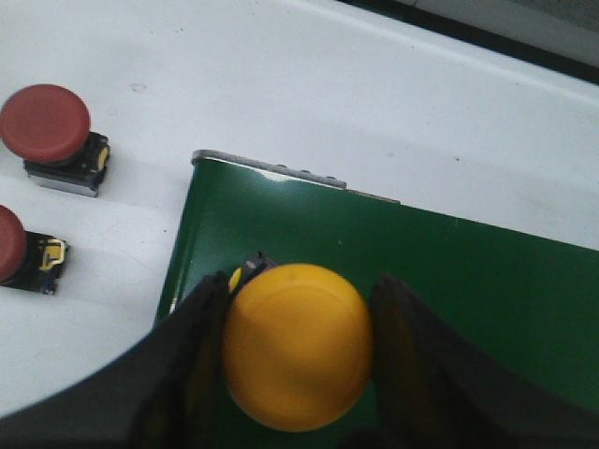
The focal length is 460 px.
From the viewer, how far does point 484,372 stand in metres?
0.078

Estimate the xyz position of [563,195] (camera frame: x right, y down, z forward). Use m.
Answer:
(0.209, -0.006, 0.367)

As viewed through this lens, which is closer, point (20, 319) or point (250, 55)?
point (20, 319)

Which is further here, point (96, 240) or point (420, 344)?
point (96, 240)

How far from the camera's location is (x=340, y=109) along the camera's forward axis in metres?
0.337

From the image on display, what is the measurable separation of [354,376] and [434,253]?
149mm

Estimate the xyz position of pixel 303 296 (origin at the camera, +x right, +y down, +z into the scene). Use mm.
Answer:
(1, 24, 116)

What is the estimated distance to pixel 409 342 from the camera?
0.095m

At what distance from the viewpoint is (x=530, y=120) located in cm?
37.8

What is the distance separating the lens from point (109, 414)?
62 millimetres

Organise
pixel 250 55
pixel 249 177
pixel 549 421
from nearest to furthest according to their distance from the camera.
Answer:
pixel 549 421 < pixel 249 177 < pixel 250 55

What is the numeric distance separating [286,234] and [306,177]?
0.107 feet

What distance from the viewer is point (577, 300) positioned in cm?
26.4

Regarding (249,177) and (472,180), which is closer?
(249,177)

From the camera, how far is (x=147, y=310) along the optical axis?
27.1cm

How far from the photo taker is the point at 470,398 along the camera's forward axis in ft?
0.227

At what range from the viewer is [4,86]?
284mm

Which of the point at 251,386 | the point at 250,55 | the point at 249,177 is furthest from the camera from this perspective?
the point at 250,55

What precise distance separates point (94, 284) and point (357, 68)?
236mm

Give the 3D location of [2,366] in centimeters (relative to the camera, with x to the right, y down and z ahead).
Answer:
(-15.9, 8.7, 24.6)

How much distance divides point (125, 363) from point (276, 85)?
0.902 feet

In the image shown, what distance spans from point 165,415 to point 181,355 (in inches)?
0.46

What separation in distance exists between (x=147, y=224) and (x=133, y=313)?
0.174 feet
